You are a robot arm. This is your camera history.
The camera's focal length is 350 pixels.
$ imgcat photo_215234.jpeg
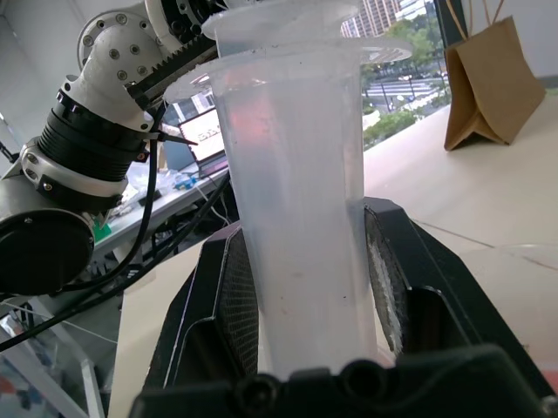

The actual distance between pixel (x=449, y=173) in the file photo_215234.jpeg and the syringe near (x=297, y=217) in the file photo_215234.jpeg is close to 0.512m.
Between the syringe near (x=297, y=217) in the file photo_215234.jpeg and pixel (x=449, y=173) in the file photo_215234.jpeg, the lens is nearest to the syringe near (x=297, y=217) in the file photo_215234.jpeg.
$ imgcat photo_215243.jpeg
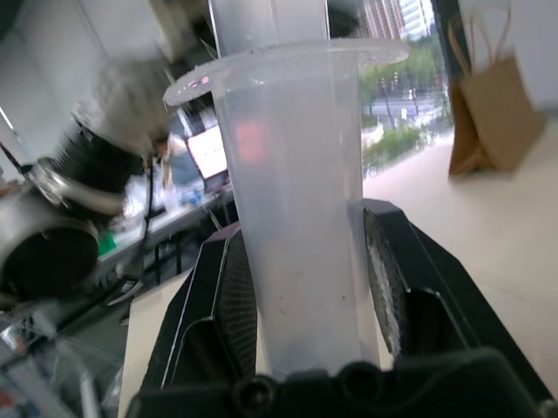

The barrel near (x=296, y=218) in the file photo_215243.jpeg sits 0.083m from the camera.
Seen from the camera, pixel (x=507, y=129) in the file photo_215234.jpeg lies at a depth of 0.519m.
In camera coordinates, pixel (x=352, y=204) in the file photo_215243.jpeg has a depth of 0.085m.
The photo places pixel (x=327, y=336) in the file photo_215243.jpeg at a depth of 0.093m.
